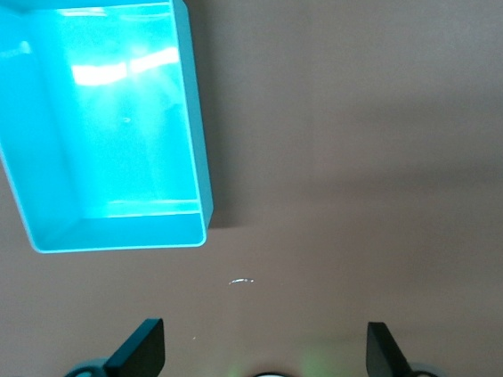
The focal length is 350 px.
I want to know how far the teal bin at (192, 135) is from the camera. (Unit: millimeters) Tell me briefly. The depth is 430 millimeters.
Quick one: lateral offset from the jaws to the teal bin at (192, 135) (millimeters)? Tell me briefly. Just about 109 millimeters to the left.
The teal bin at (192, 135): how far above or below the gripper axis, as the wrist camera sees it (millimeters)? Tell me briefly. 131 millimeters up.
